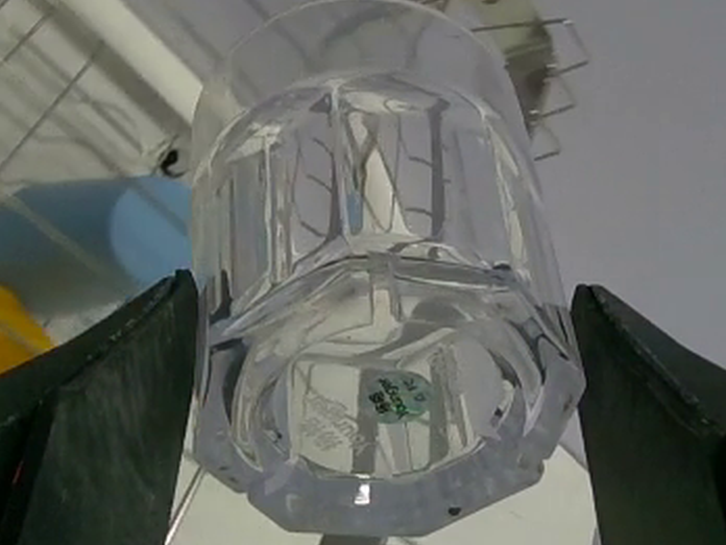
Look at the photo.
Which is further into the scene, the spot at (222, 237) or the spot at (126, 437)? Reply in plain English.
Measured from the camera, the farther of the spot at (222, 237) and the spot at (126, 437) is the spot at (222, 237).
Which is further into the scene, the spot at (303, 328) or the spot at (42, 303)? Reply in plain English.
Measured from the camera, the farther of the spot at (303, 328) and the spot at (42, 303) is the spot at (42, 303).
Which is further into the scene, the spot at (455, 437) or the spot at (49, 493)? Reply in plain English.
Measured from the camera, the farther of the spot at (455, 437) and the spot at (49, 493) is the spot at (455, 437).
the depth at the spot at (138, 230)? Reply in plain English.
The spot at (138, 230) is at a depth of 0.442 m.
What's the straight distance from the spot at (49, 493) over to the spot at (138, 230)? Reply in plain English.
From the spot at (49, 493) to the spot at (138, 230) it is 0.366 m.
